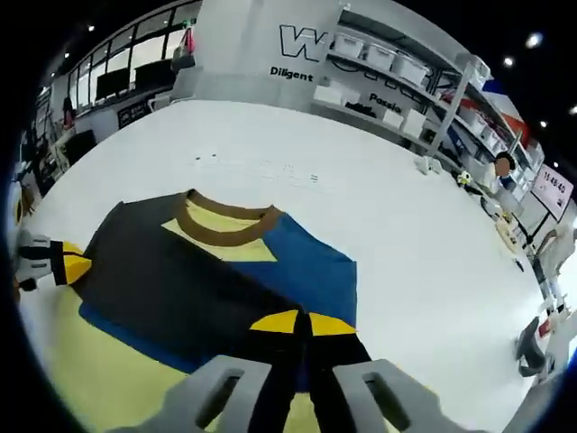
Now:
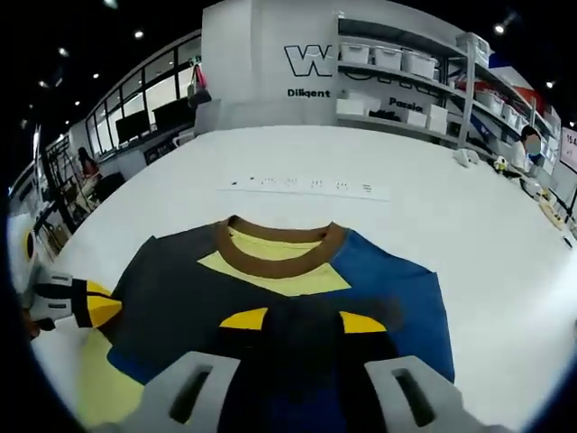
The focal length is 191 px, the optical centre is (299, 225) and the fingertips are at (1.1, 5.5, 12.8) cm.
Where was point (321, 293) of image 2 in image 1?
[251, 262]
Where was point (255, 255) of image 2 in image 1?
[204, 225]
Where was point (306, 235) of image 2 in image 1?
[249, 213]
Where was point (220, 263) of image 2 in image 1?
[176, 229]
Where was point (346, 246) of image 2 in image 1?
[279, 227]
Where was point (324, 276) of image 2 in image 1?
[256, 249]
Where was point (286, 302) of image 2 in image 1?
[222, 266]
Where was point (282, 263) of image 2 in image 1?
[224, 235]
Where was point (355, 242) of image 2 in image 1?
[287, 224]
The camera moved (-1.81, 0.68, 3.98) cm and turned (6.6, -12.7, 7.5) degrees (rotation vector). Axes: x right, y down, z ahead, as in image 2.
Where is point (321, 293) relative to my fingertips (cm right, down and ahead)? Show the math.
In image 1: (251, 262)
Lens distortion: too large to triangulate
Estimated depth ~ 15.1 cm
Right of the camera ~ 1.8 cm
Down from the camera ~ 5.6 cm
From the fingertips = (right, down, depth) - fingertips = (1.8, 5.6, 15.1) - (1.1, 5.5, 12.8) = (0.7, 0.1, 2.3) cm
Would the fingertips close on that exact spot? no
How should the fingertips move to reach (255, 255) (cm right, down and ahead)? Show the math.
In image 1: (204, 225)
Lens distortion: small
With the camera's turn undone = (204, 225) rotated by (-6.6, 12.7, -7.5) degrees = (254, 255)
Parallax in x = 254 - 255 = -1 px, too small to triangulate
Estimated depth ~ 18.5 cm
Right of the camera = (x - centre x) * depth / focal length = (255 - 299) * 18.5 / 191 = -4.3 cm
Down from the camera = (y - centre y) * depth / focal length = (255 - 225) * 18.5 / 191 = 2.9 cm
From the fingertips = (right, down, depth) - fingertips = (-4.3, 2.9, 18.5) - (1.1, 5.5, 12.8) = (-5.4, -2.6, 5.7) cm
Would the fingertips close on that exact spot? no
